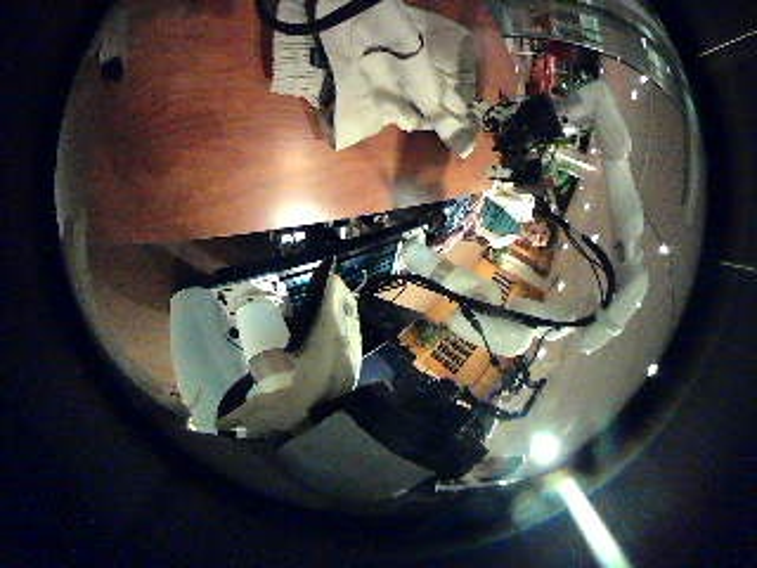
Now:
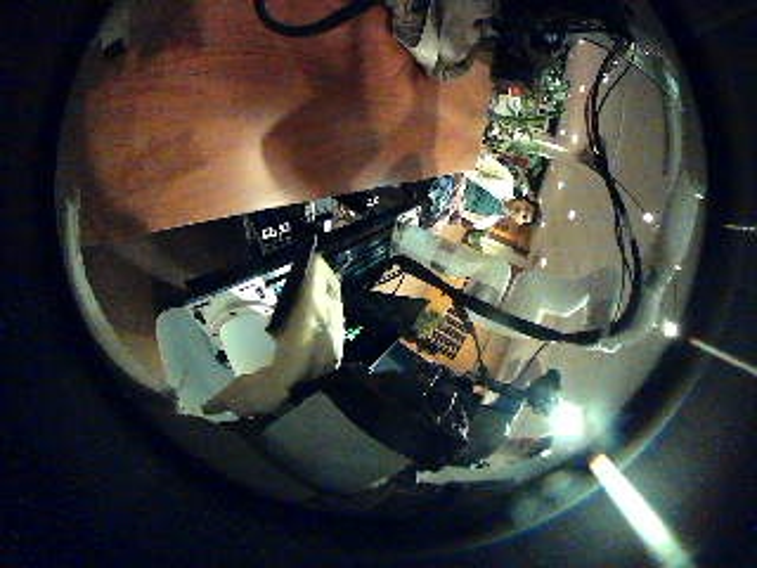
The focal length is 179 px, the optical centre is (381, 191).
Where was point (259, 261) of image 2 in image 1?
[278, 261]
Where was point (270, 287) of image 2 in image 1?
[283, 282]
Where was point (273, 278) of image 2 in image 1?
[286, 275]
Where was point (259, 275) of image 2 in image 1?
[276, 272]
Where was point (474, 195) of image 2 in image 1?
[491, 213]
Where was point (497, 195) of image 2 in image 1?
[515, 216]
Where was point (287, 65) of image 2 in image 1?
[301, 122]
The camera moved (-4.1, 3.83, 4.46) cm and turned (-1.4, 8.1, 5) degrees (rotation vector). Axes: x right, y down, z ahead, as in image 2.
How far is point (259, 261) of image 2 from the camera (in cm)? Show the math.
Match in image 1: (278, 261)
Lens distortion: too large to triangulate
Estimated depth ≈ 24.0 cm
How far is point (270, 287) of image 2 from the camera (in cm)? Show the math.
Match in image 1: (283, 282)
Lens distortion: too large to triangulate
Estimated depth ≈ 22.7 cm
